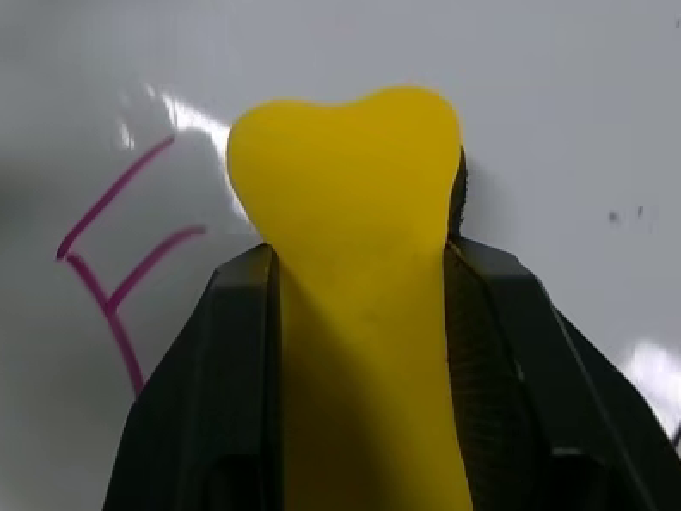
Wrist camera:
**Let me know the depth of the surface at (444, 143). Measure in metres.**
0.100 metres

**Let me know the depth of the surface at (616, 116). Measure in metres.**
0.123 metres

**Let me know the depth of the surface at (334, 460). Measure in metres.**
0.095 metres

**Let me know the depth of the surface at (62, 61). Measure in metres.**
0.139 metres

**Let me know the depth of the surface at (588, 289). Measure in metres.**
0.118 metres

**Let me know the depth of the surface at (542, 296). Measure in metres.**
0.079 metres

